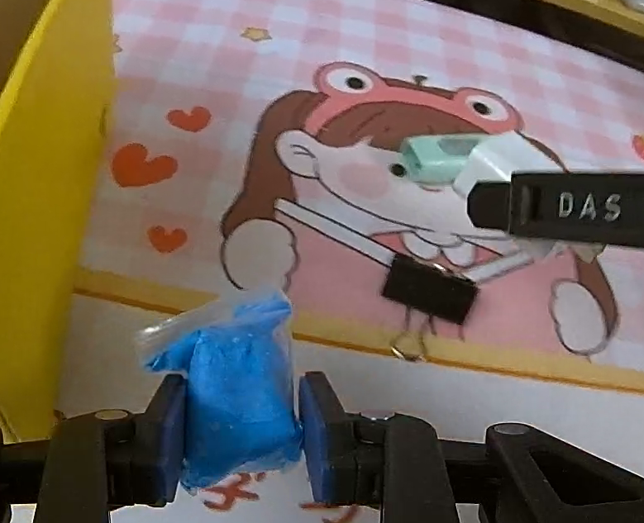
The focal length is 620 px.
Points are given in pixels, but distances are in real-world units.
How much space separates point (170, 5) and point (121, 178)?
19.6cm

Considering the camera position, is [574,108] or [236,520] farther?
[574,108]

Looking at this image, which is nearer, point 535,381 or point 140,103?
point 535,381

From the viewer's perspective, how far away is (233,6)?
0.437m

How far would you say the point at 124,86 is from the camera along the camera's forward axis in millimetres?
349

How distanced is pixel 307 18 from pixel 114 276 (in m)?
0.278

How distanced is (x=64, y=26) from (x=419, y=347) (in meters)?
0.193

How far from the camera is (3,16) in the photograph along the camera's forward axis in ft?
0.860

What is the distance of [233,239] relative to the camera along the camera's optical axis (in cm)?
28.7

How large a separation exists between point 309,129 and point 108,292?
0.518 feet

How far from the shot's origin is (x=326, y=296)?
0.276 m

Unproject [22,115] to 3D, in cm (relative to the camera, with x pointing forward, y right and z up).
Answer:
(15.2, -8.1, 4.0)

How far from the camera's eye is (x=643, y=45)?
0.541 meters

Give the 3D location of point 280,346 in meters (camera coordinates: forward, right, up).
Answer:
(0.155, -0.010, -0.021)

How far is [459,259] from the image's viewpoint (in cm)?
30.7

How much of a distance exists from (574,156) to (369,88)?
0.148m

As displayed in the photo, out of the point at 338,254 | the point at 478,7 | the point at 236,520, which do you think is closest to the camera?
the point at 236,520

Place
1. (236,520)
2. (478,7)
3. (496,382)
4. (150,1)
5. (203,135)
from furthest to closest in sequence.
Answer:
1. (478,7)
2. (150,1)
3. (203,135)
4. (496,382)
5. (236,520)

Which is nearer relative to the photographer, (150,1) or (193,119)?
(193,119)

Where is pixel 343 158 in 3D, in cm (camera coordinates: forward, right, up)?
(34.1, 1.2, 5.7)

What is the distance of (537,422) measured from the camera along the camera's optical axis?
254 millimetres

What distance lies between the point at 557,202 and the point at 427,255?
0.140 metres

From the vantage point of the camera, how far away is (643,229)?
0.467ft
